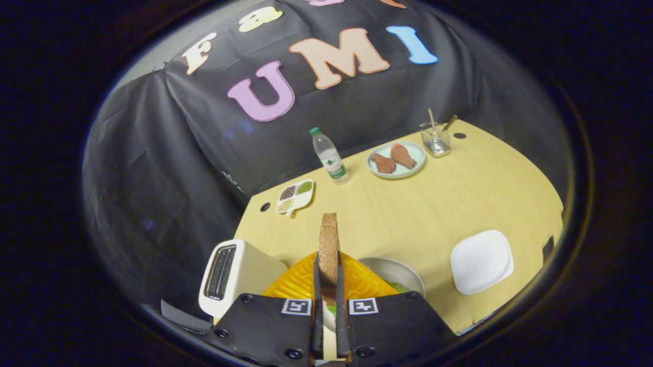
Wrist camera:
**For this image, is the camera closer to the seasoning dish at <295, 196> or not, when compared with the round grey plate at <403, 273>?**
nope

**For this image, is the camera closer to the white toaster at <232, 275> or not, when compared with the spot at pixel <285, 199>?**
yep

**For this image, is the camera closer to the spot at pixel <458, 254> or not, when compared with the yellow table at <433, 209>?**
yep

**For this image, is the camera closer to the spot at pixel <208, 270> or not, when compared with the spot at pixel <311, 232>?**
yep

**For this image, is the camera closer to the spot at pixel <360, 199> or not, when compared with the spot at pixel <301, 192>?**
yep

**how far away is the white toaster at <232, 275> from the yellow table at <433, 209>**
approximately 461mm

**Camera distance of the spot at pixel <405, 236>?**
approximately 338mm

